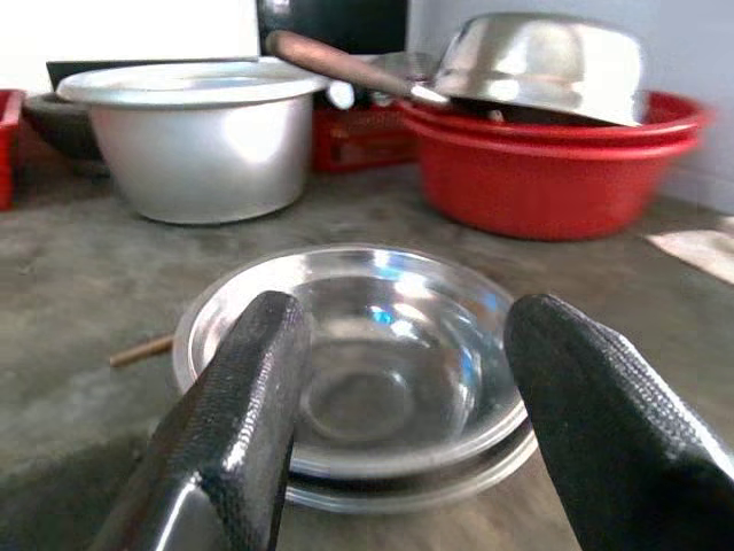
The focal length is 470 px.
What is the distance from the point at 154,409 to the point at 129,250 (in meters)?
0.200

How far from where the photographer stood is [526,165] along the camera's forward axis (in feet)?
1.212

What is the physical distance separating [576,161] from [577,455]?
0.331m

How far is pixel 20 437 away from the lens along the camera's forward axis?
21.7 centimetres

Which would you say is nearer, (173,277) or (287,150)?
(173,277)

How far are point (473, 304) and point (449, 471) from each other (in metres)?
0.101

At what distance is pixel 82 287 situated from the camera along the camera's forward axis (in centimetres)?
33.6

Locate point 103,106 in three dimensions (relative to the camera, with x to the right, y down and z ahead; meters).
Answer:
(-0.202, -0.127, 0.357)

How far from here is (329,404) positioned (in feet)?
0.778

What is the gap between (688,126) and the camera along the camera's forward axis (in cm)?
35.9

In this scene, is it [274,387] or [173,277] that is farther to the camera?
[173,277]

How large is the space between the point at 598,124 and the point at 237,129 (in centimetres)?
28.7

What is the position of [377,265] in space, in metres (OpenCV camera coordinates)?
(0.006, -0.003, 0.264)

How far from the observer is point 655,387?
0.064m

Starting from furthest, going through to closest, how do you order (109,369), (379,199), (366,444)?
(379,199) → (109,369) → (366,444)

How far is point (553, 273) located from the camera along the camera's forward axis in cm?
36.9

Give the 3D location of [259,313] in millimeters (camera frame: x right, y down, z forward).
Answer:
(-20, 8, 87)

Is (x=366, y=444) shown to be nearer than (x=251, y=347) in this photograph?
No

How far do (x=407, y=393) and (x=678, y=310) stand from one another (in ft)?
0.711

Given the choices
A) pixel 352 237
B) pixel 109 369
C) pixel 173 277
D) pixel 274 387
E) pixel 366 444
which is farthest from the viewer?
pixel 352 237

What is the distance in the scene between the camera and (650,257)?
15.66 inches

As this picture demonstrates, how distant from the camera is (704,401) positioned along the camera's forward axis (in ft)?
0.814

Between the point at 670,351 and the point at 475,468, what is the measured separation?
0.195 m
